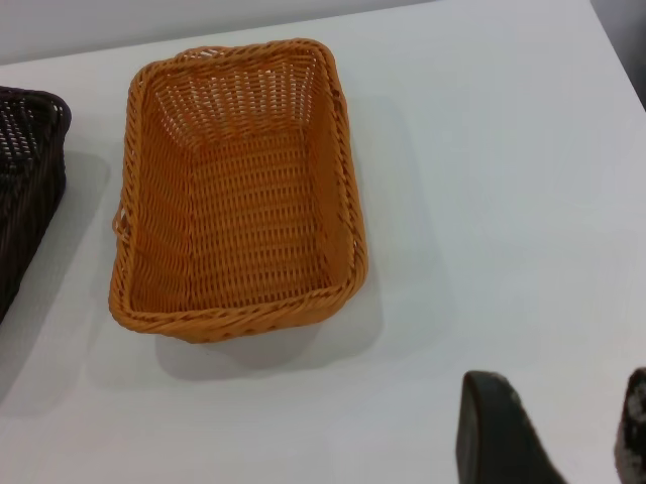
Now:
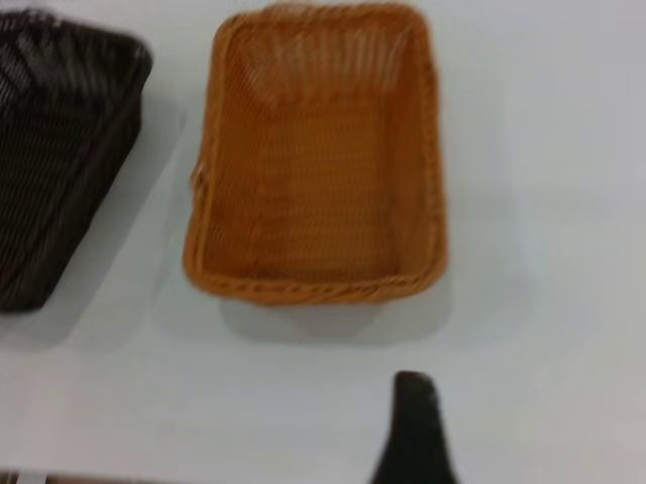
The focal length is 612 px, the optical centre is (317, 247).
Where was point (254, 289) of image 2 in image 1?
[183, 319]
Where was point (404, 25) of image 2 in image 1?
[311, 58]
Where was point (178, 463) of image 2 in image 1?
out of view
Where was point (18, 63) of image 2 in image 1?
out of view
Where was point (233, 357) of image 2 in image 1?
[171, 397]
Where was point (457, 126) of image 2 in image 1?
[373, 149]
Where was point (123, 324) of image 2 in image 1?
[56, 379]
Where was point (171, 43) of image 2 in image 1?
[91, 103]
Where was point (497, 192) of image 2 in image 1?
[416, 205]
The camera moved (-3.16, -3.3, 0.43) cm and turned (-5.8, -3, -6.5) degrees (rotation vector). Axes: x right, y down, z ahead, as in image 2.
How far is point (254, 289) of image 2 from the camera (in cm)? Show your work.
Match in image 1: (183, 319)
Lens distortion: small
Without the rotation = (183, 319) rotated by (5.8, 3, 6.5) degrees = (213, 243)
Shift in y = 243 − 289 = -46 px
Pixels from centre = 243 − 247 = -4 px
Depth = (focal length × move down − pixels from centre × move ahead) ÷ shift = (612 × (-3.3) − (-4) × 0.43) ÷ (-46) = (-2019.6 − (-1.72)) ÷ (-46) = -2017.88 ÷ (-46) = 43.9 cm
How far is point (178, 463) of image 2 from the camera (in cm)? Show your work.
Match in image 1: out of view, so can't triangulate
Depth by eye ≈ 46.6 cm
